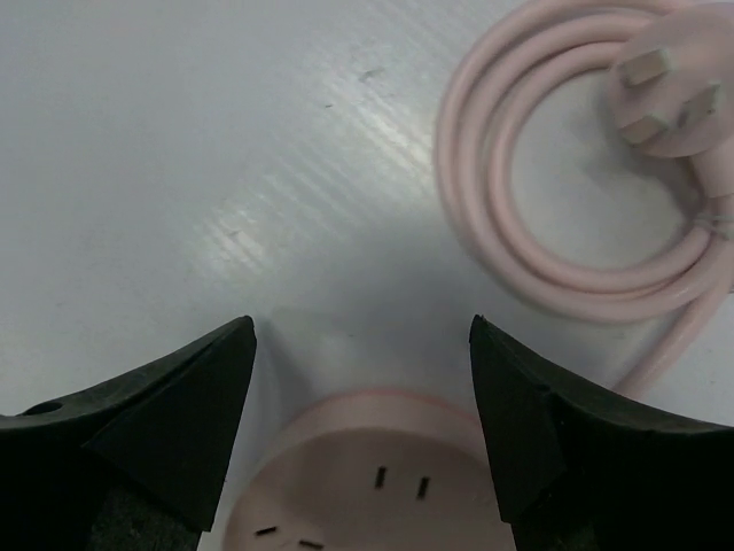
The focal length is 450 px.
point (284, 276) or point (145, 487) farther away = point (284, 276)
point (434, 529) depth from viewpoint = 13cm
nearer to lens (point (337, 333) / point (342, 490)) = point (342, 490)
